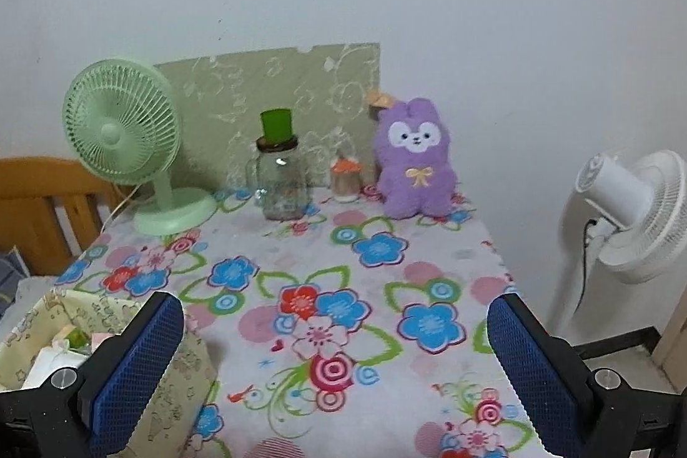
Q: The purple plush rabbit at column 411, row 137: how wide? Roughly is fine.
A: 12 centimetres
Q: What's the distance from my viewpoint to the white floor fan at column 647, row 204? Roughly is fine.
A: 56 centimetres
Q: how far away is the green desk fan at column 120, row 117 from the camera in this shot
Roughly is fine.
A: 51 centimetres
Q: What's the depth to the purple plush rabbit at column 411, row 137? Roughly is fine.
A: 65 centimetres
